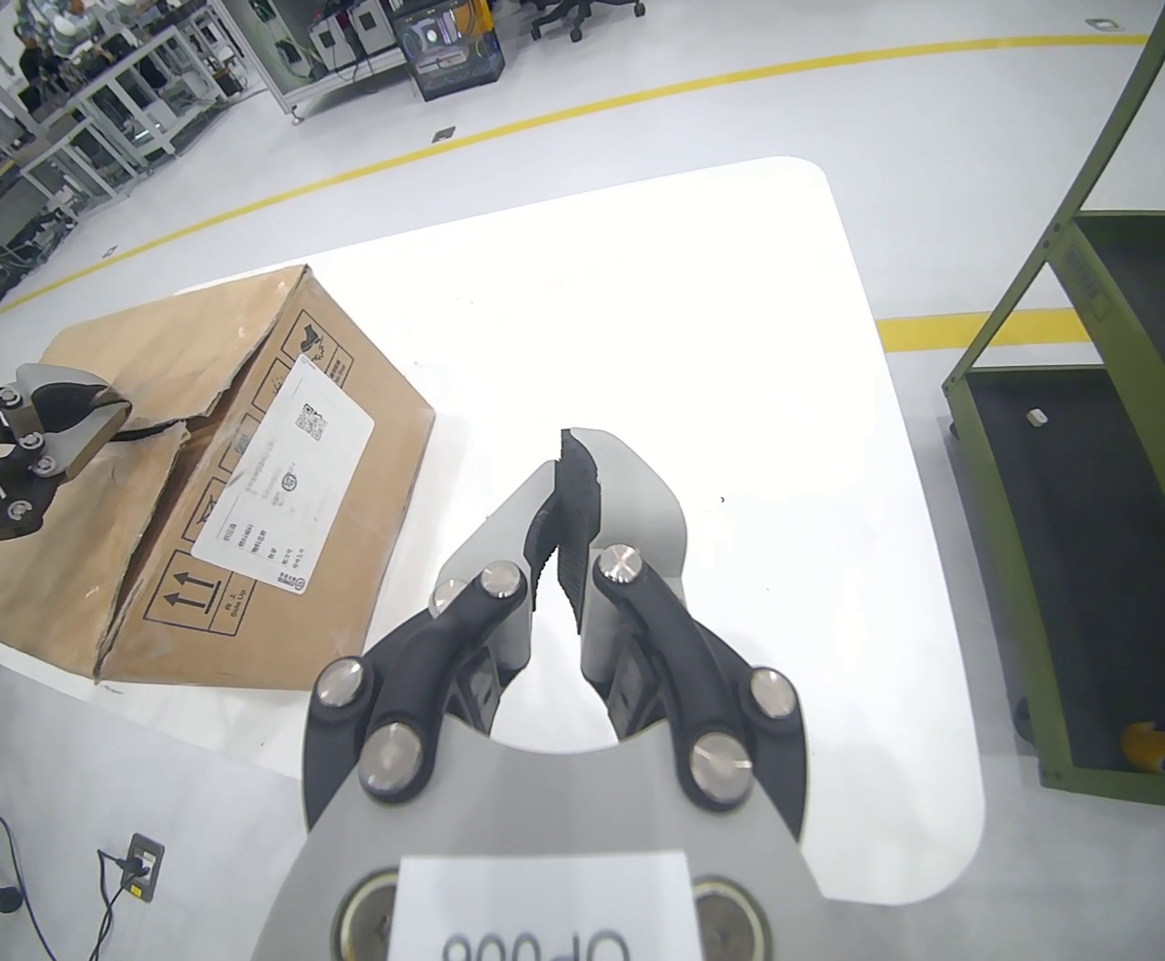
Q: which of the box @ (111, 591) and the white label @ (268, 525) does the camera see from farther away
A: the white label
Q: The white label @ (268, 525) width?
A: approximately 6.8 centimeters
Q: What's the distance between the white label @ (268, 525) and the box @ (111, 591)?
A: approximately 7.5 centimeters
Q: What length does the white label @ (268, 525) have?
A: approximately 12.7 centimeters
